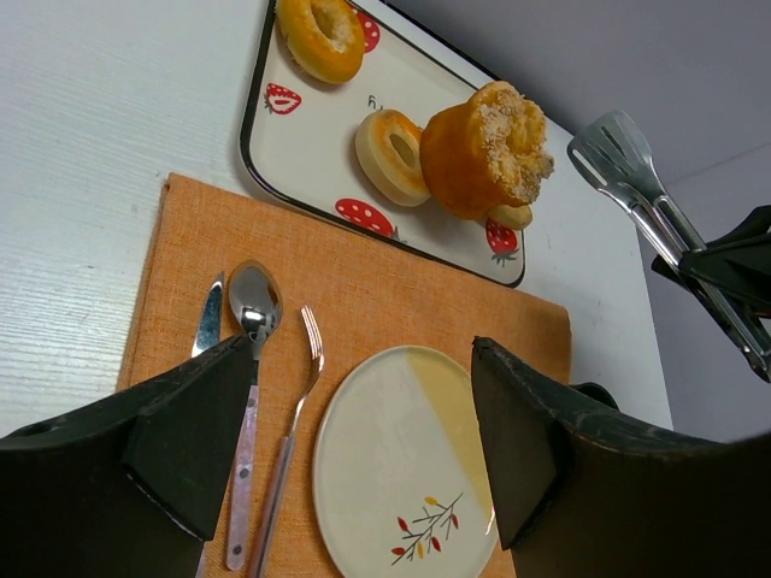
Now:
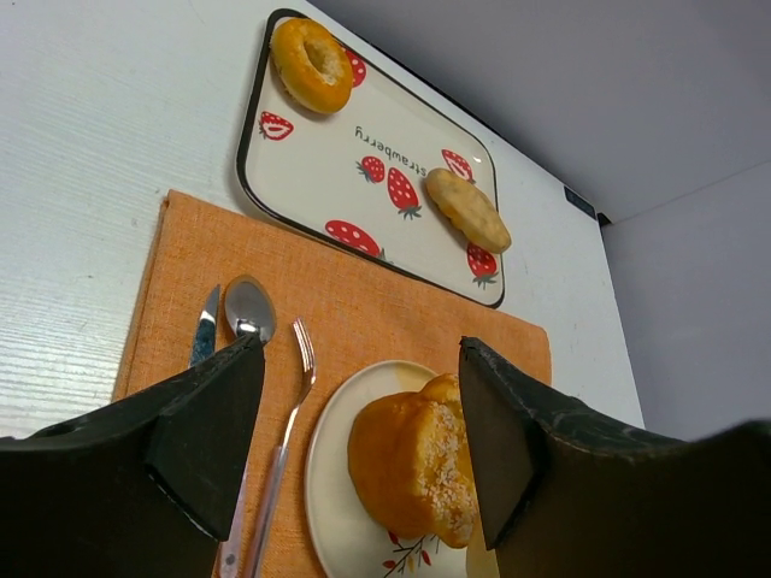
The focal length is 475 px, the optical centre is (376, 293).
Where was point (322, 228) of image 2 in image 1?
[331, 208]
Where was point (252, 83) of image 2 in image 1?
[256, 52]
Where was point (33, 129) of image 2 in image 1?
[25, 112]
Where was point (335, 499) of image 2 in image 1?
[343, 487]
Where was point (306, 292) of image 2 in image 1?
[314, 276]
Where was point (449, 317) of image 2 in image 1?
[465, 298]
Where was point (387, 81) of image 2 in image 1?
[402, 44]
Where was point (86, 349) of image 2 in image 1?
[88, 342]
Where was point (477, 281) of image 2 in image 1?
[496, 258]
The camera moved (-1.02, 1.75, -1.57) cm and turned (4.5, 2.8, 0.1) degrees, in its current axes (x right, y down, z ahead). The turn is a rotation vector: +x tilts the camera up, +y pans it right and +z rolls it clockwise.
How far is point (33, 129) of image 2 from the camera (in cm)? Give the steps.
Same point in image 1: (25, 112)
Lens distortion: small
Without the rotation = (25, 112) rotated by (-4.5, -2.8, -0.1) degrees = (-2, 148)
Disparity in x = -2 - 33 = -35 px
Pixels from centre = -2 - 376 = -378 px
Depth = (focal length * move right - pixels from centre * move ahead) / disparity = (475 * (-1.02) - (-378) * (-1.57)) / (-35) = (-484.5 - 593.46) / (-35) = -1077.96 / (-35) = 30.8 cm
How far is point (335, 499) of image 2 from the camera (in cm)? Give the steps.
Same point in image 1: (343, 487)
Lens distortion: small
Without the rotation = (343, 487) rotated by (-4.5, -2.8, -0.1) degrees = (318, 533)
Disparity in y = 533 - 499 = 34 px
Pixels from centre = 533 - 293 = 240 px
Depth = (focal length * move down - pixels from centre * move ahead) / disparity = (475 * 1.75 - 240 * (-1.57)) / 34 = (831.25 - (-376.8)) / 34 = 1208.05 / 34 = 35.5 cm
